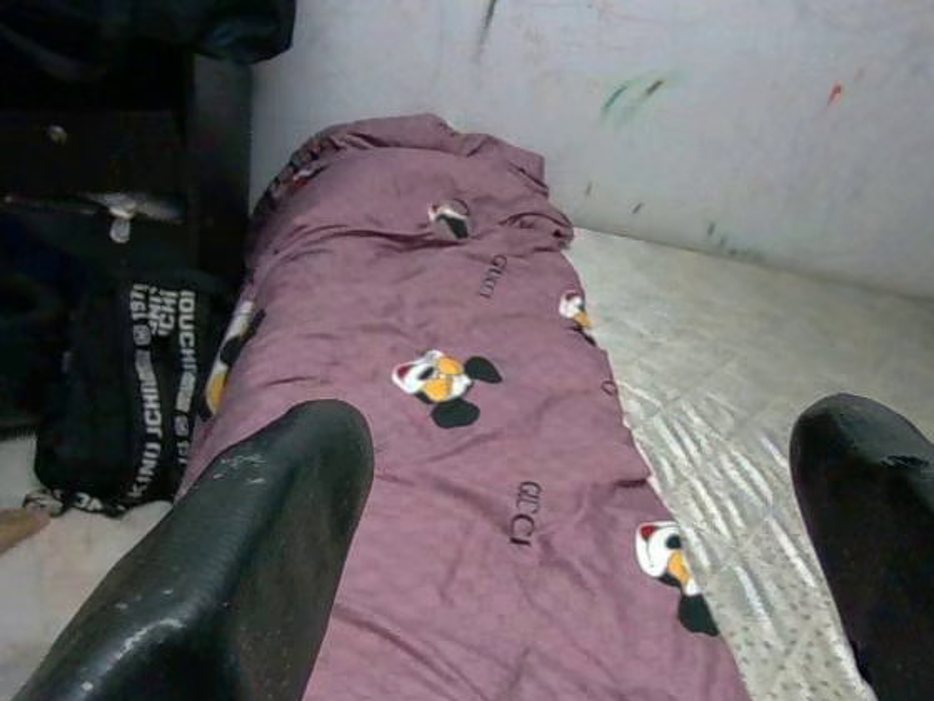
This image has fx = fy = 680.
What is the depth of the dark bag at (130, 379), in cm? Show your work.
True span ~ 36.8 cm
Edge pixels: (93, 509), (162, 272)
Span in the image = sqrt((162 - 93)**2 + (509 - 272)**2) = 247 px
Distance = focal length * true span / span in the image = 680 * 36.8 / 247 = 101.3 cm
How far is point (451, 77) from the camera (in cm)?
123.3
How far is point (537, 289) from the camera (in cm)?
103.7
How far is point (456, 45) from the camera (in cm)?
120.6
